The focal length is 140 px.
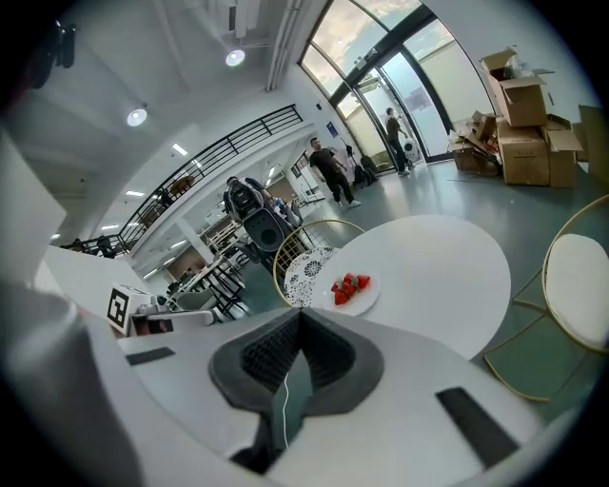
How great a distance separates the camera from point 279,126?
394.8 cm

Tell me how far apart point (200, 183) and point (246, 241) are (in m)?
3.253

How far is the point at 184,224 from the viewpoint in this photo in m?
3.671

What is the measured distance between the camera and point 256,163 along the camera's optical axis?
4283 millimetres

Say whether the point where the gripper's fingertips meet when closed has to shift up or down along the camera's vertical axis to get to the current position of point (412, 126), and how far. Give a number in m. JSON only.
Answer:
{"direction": "up", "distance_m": 2.525}

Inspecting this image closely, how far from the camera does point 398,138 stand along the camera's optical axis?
98.49 inches

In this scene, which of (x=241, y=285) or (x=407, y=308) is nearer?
(x=407, y=308)

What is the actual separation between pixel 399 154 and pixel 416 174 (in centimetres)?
64.2

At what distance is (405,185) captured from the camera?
242.6 cm

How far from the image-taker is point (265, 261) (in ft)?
6.877

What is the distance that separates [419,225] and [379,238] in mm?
139

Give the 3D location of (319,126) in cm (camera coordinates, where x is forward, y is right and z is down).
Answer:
(394.4, 51.9, -373.9)

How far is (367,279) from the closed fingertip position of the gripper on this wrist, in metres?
0.284

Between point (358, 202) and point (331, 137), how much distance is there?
2.548 metres

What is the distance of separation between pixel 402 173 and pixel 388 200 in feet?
4.155

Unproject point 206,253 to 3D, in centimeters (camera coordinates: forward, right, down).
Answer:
(388.2, -294.8, 38.4)

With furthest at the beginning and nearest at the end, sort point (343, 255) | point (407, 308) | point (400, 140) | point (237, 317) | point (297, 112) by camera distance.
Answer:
1. point (297, 112)
2. point (400, 140)
3. point (237, 317)
4. point (343, 255)
5. point (407, 308)

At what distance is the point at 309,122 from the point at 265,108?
156.8 cm

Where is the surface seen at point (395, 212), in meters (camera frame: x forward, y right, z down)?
(1.951, 1.398, -0.430)

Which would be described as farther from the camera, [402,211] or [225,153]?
[225,153]

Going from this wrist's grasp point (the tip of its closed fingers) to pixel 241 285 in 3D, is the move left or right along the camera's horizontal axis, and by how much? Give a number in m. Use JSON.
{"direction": "left", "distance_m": 1.220}

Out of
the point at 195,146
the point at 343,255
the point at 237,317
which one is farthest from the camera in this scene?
the point at 195,146

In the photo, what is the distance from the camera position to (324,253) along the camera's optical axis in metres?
0.824

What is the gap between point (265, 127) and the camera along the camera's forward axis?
152.82 inches

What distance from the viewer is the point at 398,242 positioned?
1.298 ft

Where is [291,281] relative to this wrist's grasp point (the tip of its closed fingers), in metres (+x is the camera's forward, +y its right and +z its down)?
(0.624, -0.053, 0.156)
